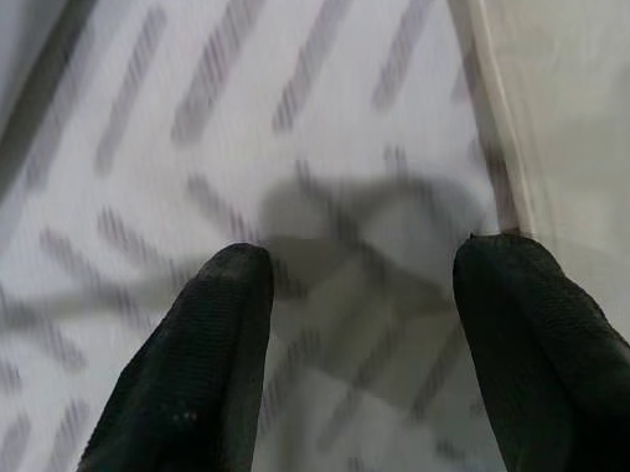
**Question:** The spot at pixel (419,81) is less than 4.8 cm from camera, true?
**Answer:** No

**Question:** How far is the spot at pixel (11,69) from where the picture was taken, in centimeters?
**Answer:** 8.5 cm

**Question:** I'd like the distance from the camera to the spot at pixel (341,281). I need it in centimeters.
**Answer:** 10.4 cm

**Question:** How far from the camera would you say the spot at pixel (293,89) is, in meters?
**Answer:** 0.097 m

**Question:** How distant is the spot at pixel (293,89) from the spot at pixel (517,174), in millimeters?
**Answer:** 47 mm

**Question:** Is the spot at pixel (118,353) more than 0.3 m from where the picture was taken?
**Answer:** No

